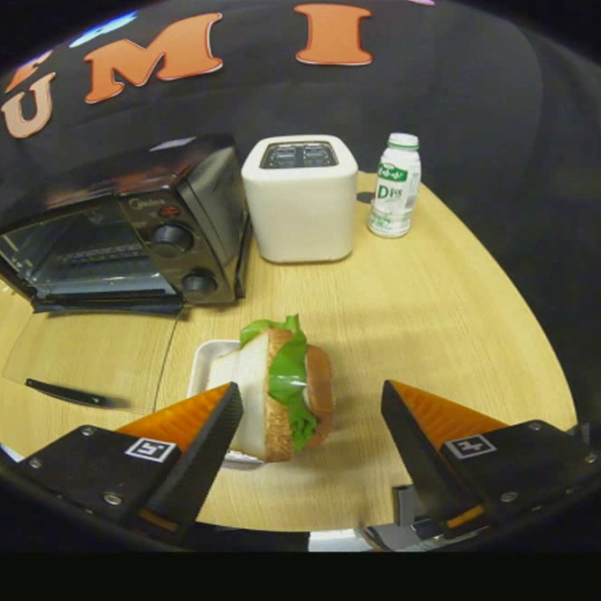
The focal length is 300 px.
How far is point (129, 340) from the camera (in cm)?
30.3
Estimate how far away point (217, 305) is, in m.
0.335
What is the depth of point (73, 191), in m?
0.212
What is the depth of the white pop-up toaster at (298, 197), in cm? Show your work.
Real size ≈ 11.6 cm
Edge pixels: (246, 199), (355, 196)
Apparent size = √((355 − 246)² + (199 − 196)²) = 109 px
Distance from the camera = focal length × real size / apparent size = 300 × 11.6 / 109 = 31.9 cm
